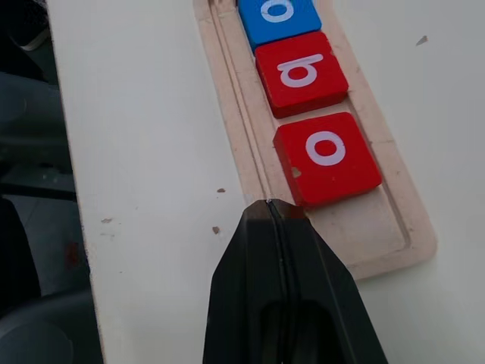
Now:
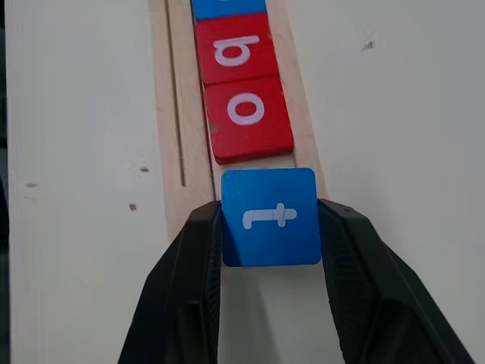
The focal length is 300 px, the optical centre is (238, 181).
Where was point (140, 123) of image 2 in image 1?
[209, 144]
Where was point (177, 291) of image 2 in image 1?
on the gripper
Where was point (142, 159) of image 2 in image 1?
[217, 180]
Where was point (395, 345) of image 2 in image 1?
on the gripper
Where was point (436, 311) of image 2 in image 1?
on the gripper
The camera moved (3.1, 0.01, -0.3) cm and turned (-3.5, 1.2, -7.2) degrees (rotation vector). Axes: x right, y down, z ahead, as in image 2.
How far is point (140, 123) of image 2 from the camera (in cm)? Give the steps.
Match in image 1: (209, 144)
Lens distortion: small
With the camera's turn undone = (209, 144) rotated by (3.5, -1.2, 7.2) degrees = (208, 121)
Disparity in x = 208 - 140 = 68 px
Pixels from centre = 208 - 238 = -30 px
Depth = (focal length × move right - pixels from centre × move ahead) / disparity = (300 × 3.1 - (-30) × (-0.3)) / 68 = (930 - 9) / 68 = 921 / 68 = 13.5 cm
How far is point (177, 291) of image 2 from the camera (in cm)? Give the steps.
Match in image 1: it moves with the camera, so can't triangulate
Depth by eye ≈ 6.1 cm
